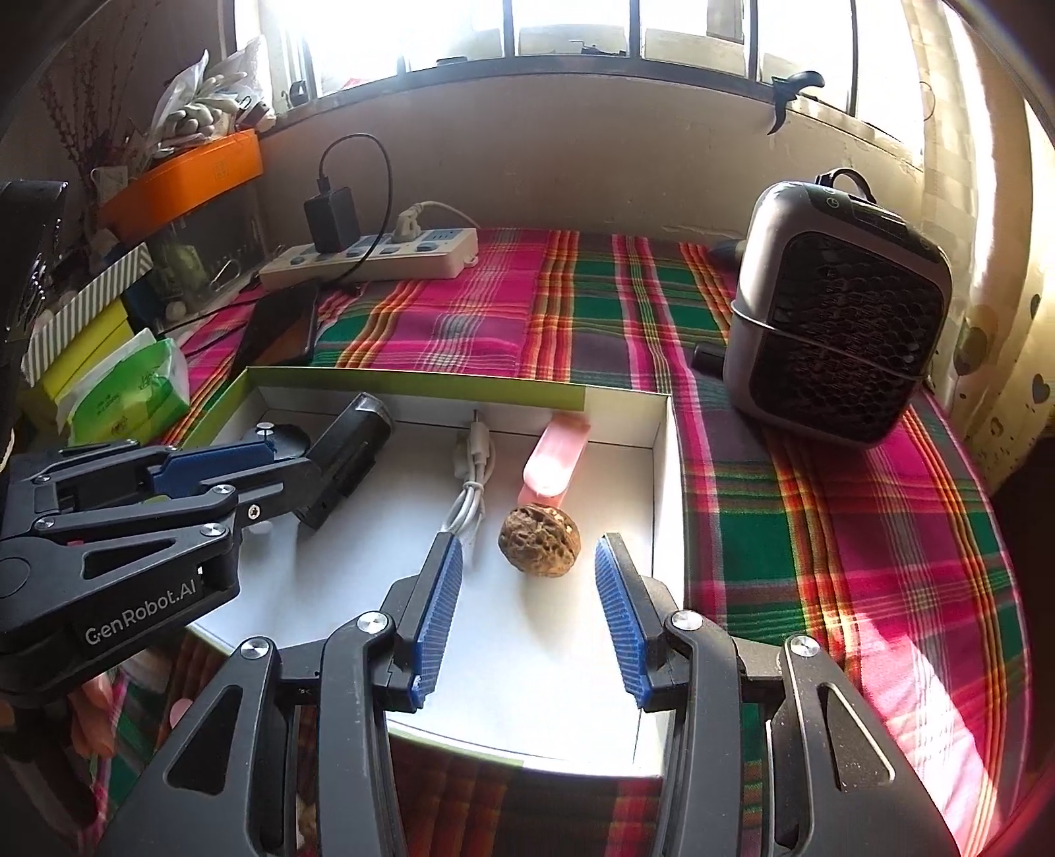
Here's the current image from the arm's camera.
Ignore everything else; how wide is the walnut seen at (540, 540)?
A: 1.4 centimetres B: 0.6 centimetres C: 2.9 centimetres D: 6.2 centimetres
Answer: C
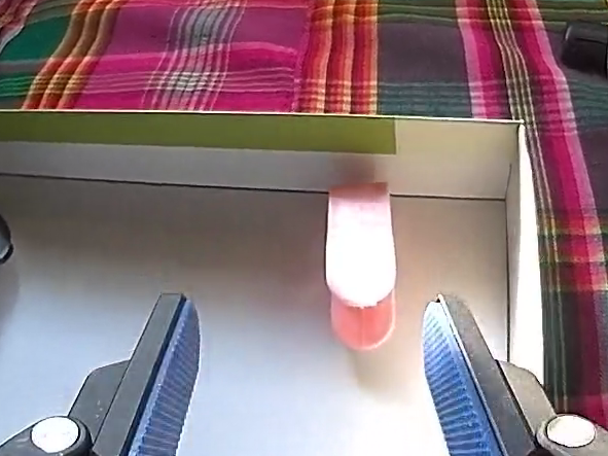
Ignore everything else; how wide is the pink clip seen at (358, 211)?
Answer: 1.8 centimetres
